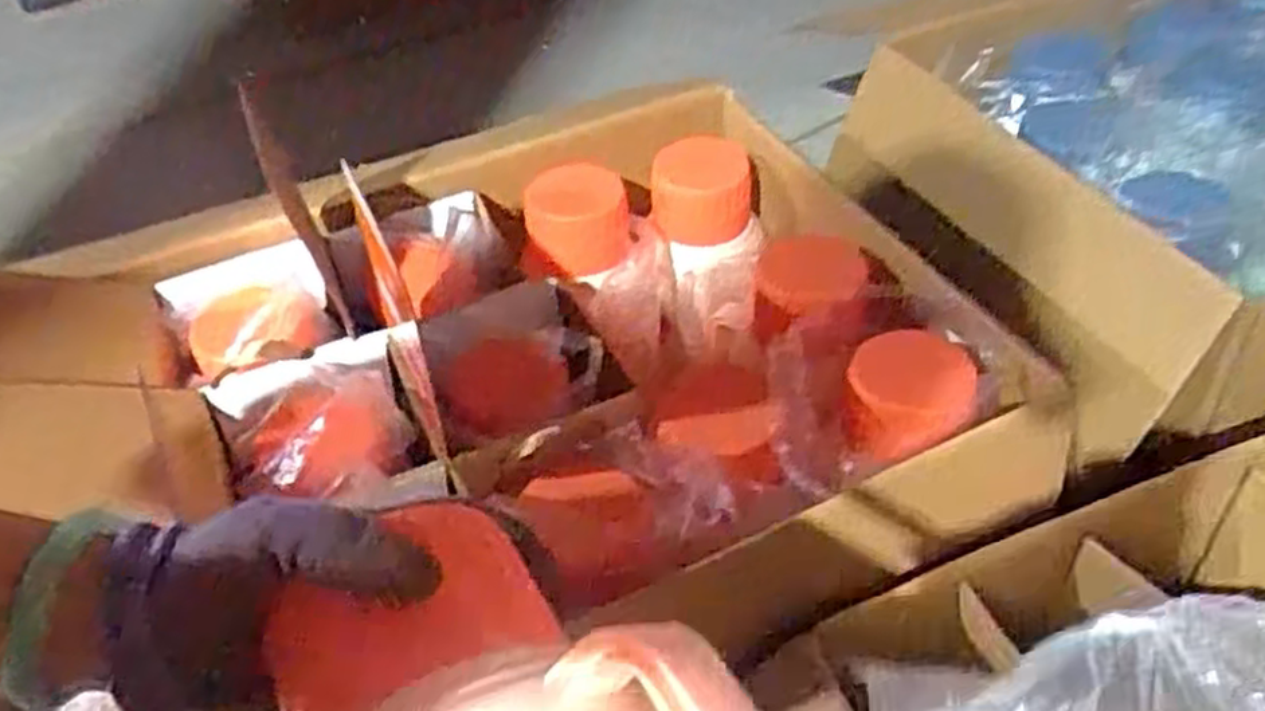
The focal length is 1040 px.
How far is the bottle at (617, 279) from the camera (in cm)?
94.6
